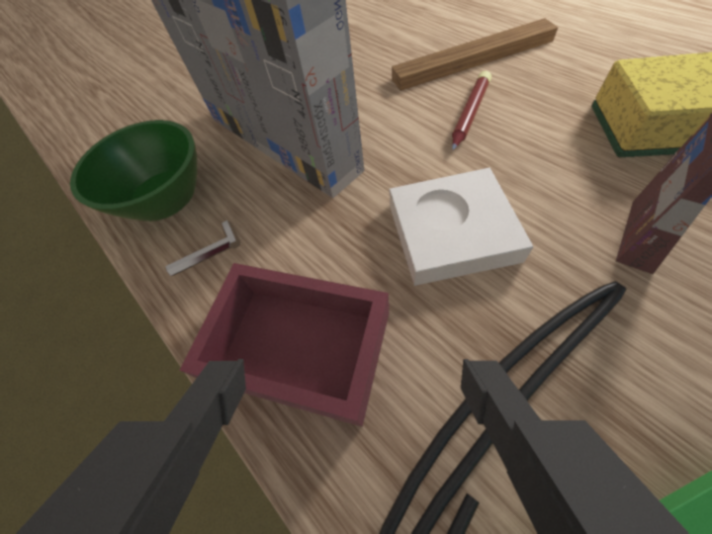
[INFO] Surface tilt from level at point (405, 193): 0°
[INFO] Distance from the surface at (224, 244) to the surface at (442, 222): 14.8 cm
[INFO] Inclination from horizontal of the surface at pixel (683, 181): 90°
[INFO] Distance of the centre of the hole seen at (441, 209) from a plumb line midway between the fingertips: 12.1 cm
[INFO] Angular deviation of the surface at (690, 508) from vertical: 89°
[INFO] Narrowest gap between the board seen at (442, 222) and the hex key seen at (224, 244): 10.9 cm
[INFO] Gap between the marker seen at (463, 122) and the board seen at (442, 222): 3.6 cm
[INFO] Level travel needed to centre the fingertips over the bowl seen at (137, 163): 22.5 cm
